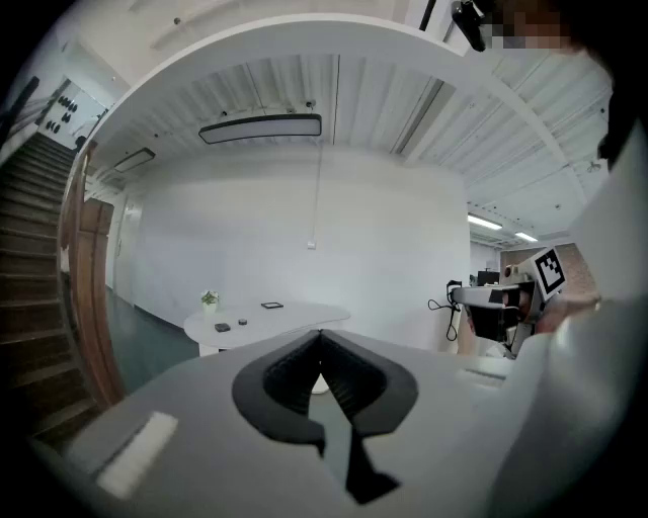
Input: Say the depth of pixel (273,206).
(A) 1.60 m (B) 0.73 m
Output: A
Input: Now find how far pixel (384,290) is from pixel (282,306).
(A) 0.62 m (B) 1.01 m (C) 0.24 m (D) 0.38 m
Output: B
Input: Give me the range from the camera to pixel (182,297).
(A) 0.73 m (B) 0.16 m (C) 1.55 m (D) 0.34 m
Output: C
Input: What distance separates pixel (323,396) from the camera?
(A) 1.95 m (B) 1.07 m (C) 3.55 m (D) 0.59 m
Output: B
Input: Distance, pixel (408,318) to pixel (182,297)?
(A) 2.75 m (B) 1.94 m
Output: A
